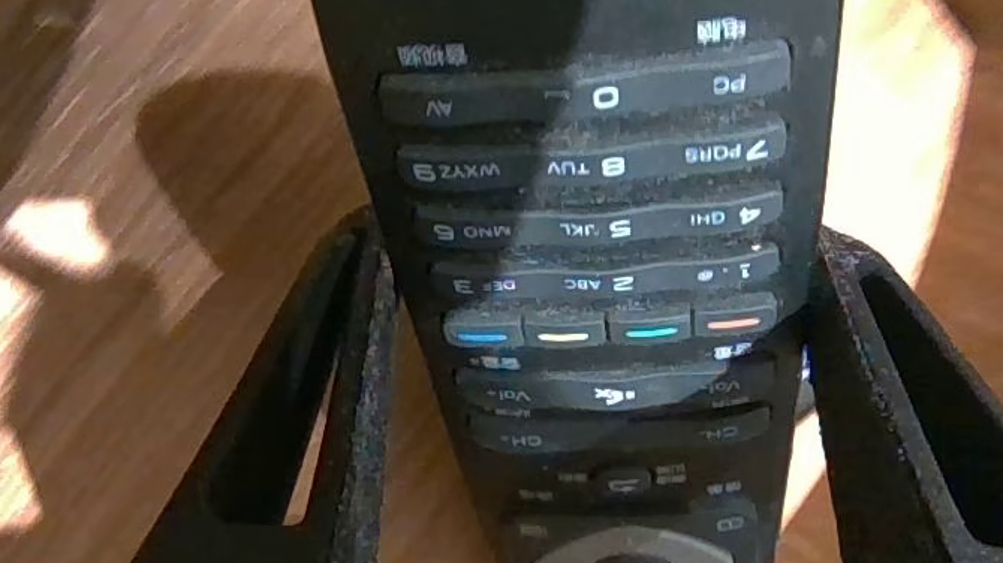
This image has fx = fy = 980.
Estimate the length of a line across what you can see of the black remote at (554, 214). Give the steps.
Physical size ≈ 4.2 cm
Endpoints: (373, 214), (821, 214)
Size in pixels = 821 − 373 = 448 px
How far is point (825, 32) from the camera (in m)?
0.078
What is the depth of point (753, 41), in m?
0.079
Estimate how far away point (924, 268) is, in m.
0.218
